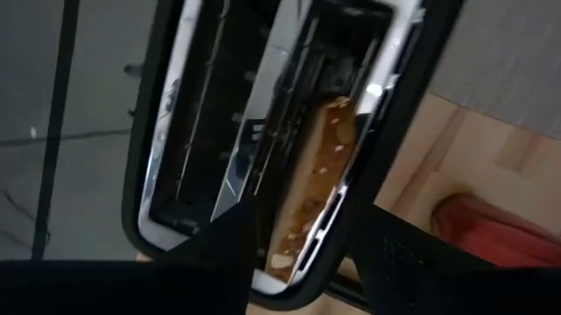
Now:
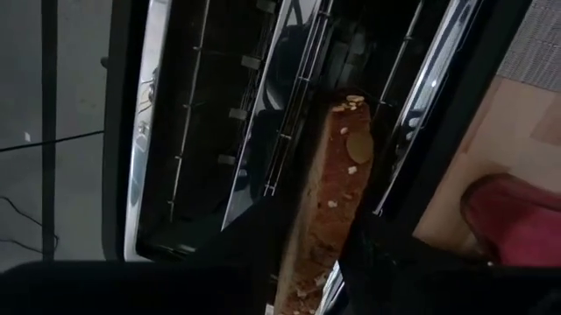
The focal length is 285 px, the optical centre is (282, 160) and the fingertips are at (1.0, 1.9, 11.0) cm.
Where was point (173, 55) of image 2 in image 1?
[192, 68]
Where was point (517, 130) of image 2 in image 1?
[481, 156]
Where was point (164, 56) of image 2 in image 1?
[185, 69]
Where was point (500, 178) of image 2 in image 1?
[464, 197]
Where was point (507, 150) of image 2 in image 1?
[473, 172]
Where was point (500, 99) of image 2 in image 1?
[467, 128]
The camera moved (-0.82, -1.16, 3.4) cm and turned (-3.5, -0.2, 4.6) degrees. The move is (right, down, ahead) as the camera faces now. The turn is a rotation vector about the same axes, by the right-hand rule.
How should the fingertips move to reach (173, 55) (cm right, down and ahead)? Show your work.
In image 1: (192, 68)
Lens distortion: small
Corrected for the turn = (192, 68) rotated by (3.5, 0.2, -4.6) degrees = (183, 56)
Shift in x = 183 - 173 = 10 px
Pixels from centre = 183 - 282 = -99 px
Depth = (focal length × move right - pixels from centre × move ahead) / shift = (285 × (-0.82) - (-99) × 3.4) / 10 = (-233.7 - (-336.6)) / 10 = 102.9 / 10 = 10.3 cm
Right of the camera = (x - centre x) × depth / focal length = (173 - 282) × 10.3 / 285 = -3.9 cm
Down from the camera = (y - centre y) × depth / focal length = (55 - 160) × 10.3 / 285 = -3.8 cm
From the fingertips = (right, down, depth) - fingertips = (-3.9, -3.8, 10.3) - (1.0, 1.9, 11.0) = (-4.9, -5.7, -0.7) cm
Between the fingers? no
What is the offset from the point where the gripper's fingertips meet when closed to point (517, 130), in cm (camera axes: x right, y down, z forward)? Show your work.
In image 1: (481, 156)
Lens distortion: small
Corrected for the turn = (481, 156) rotated by (3.5, 0.2, -4.6) degrees = (482, 122)
Shift in x = 482 - 517 = -35 px
Pixels from centre = 482 - 282 = 200 px
Depth = (focal length × move right - pixels from centre × move ahead) / shift = (285 × (-0.82) - 200 × 3.4) / (-35) = (-233.7 - 680) / (-35) = -913.7 / (-35) = 26.1 cm
Right of the camera ≈ 21.9 cm
Down from the camera ≈ -2.7 cm
From the fingertips = (right, down, depth) - fingertips = (21.9, -2.7, 26.1) - (1.0, 1.9, 11.0) = (20.9, -4.6, 15.1) cm
Between the fingers? no
